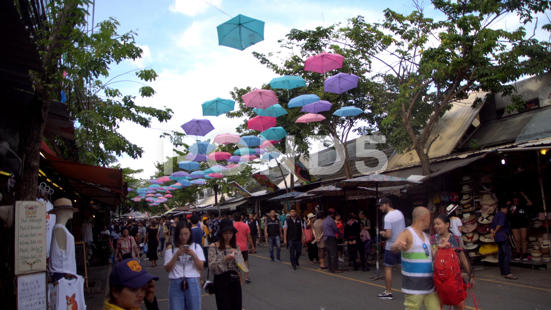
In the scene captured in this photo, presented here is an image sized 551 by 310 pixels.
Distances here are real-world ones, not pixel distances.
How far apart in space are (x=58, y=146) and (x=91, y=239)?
517cm

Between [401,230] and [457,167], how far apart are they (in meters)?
3.94

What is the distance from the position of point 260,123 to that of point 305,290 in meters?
8.22

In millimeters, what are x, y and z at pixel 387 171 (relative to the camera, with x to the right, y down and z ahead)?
(4317, 623, 15141)

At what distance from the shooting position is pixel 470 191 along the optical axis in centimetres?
1180

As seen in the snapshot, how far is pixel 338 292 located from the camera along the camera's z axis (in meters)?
8.47

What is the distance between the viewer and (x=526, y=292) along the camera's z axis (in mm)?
7625

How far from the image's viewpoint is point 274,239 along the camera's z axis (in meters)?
14.5

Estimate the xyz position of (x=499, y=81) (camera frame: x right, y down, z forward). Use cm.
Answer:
(686, -225, 1206)

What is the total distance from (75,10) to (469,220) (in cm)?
1109

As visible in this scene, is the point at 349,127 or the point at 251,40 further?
the point at 349,127

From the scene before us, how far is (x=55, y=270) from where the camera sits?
16.7 ft

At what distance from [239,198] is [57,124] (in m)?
24.4

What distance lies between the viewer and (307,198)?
20562 millimetres

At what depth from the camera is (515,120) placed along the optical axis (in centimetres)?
1237

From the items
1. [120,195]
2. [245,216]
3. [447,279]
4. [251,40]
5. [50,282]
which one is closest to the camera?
[447,279]

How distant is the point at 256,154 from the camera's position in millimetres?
19812

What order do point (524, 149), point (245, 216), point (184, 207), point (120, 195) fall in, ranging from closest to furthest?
point (524, 149) < point (120, 195) < point (245, 216) < point (184, 207)

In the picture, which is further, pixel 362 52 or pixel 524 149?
pixel 362 52

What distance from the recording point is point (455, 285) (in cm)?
416

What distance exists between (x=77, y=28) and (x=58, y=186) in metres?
6.83

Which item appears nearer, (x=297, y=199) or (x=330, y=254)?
(x=330, y=254)

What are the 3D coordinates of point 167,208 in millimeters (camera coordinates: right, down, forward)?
(-18789, 9214, 68188)
